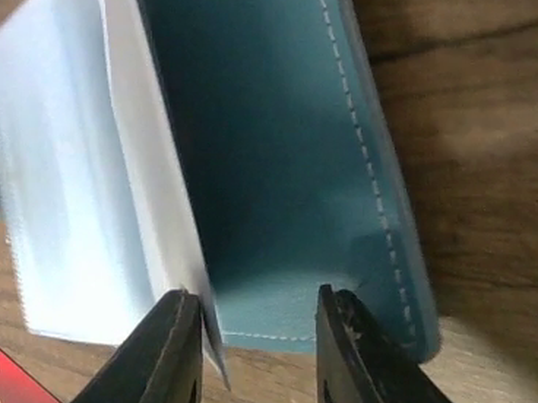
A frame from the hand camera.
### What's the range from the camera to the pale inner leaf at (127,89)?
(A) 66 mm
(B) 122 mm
(B)

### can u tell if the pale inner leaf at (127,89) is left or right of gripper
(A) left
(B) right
(A)

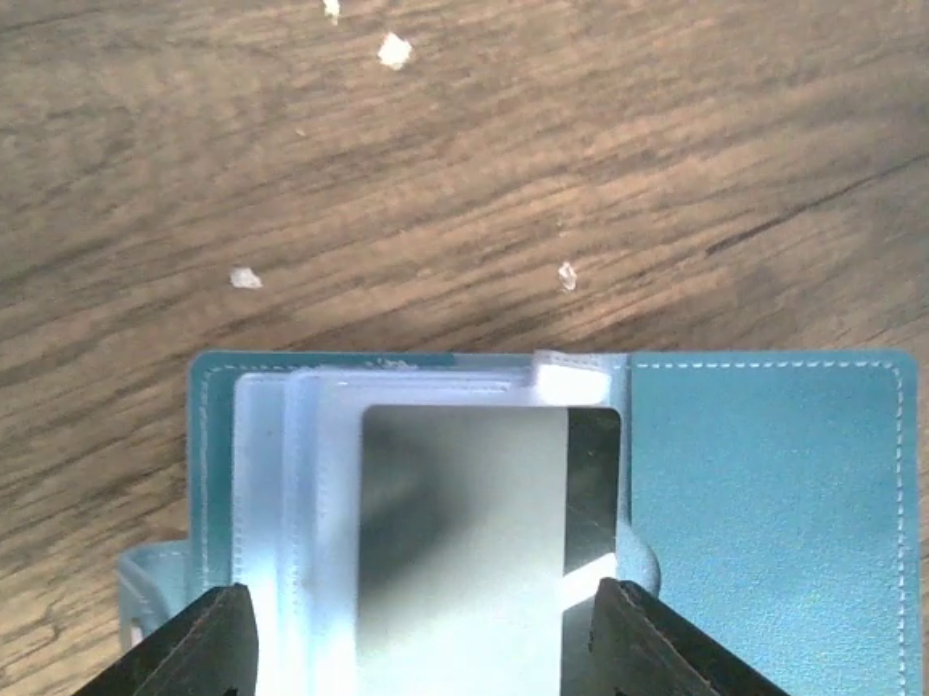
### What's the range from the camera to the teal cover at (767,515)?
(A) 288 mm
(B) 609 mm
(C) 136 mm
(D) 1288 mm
(C)

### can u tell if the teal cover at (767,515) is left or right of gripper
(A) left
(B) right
(B)

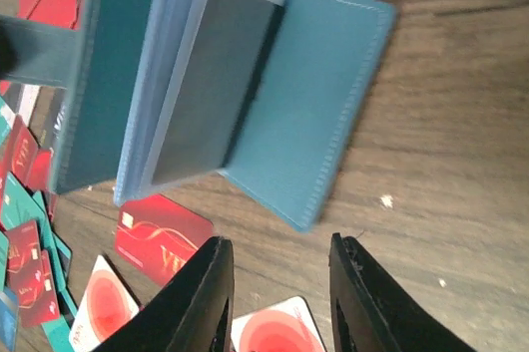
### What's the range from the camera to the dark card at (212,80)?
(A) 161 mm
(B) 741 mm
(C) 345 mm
(A)

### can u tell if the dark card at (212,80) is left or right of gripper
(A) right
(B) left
(B)

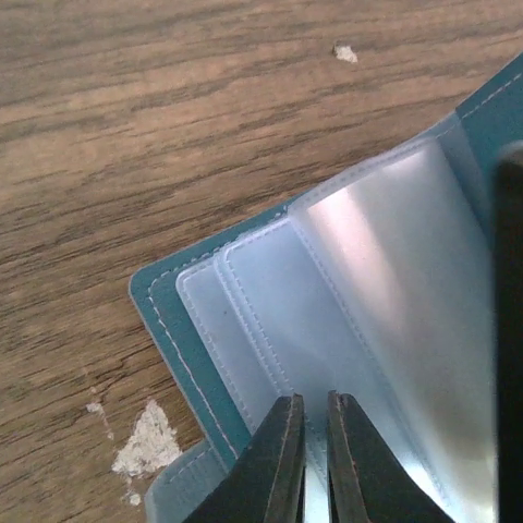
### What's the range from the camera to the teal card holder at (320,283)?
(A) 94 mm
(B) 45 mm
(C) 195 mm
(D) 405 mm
(A)

